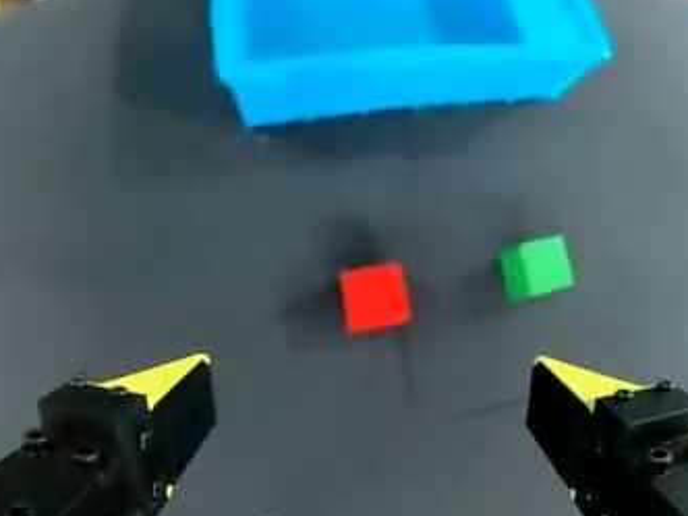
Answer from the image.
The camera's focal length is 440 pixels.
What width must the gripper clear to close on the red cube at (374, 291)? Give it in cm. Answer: 3.2 centimeters or so.
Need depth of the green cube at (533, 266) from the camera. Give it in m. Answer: The camera is 0.232 meters from the green cube at (533, 266).
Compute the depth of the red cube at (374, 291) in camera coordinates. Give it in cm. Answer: Roughly 21.7 centimeters.
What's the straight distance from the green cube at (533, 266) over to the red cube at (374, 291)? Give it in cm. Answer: They're about 9.1 centimeters apart.
